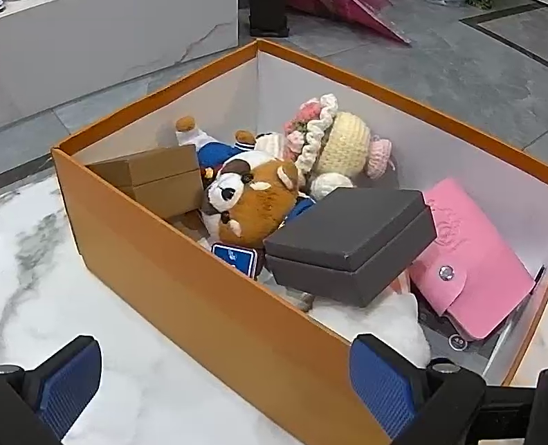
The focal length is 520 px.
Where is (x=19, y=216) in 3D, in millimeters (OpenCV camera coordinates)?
(-215, -5, 401)

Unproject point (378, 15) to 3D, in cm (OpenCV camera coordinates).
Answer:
(35.2, -67.3, 157.4)

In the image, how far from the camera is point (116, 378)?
303mm

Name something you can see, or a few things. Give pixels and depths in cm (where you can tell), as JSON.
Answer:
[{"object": "grey box", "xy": [351, 243]}, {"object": "pink wallet", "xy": [475, 264], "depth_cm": 39.0}, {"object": "orange box", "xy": [225, 305], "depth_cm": 25.8}, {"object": "crocheted doll", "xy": [335, 144]}, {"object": "brown box", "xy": [156, 170], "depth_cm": 33.9}, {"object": "plush raccoon", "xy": [253, 202], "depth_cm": 33.9}]

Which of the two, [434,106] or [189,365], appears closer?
[189,365]

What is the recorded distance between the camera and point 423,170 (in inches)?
15.48

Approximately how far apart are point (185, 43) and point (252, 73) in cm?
106.2

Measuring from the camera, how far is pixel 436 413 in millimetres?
83

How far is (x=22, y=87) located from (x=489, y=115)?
1.24 m

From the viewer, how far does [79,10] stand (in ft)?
3.69

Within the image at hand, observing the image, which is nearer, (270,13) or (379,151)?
(379,151)

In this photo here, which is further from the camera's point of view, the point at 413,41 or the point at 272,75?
the point at 413,41

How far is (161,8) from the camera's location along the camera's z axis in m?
1.27

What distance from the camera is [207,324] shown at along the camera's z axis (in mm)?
282

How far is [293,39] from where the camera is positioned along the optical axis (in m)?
1.58

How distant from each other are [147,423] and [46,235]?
186mm

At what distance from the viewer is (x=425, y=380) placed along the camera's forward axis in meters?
0.10

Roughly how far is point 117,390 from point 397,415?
0.23 m
